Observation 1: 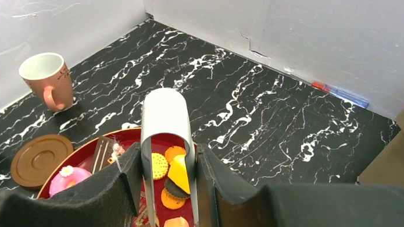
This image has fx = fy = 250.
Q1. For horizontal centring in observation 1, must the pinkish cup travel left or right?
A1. Right

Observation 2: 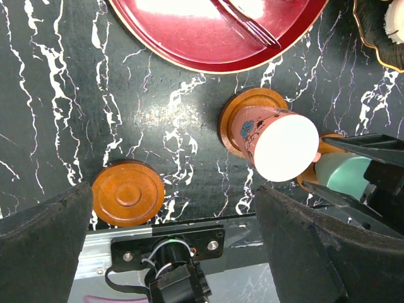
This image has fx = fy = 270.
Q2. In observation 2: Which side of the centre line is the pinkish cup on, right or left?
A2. Right

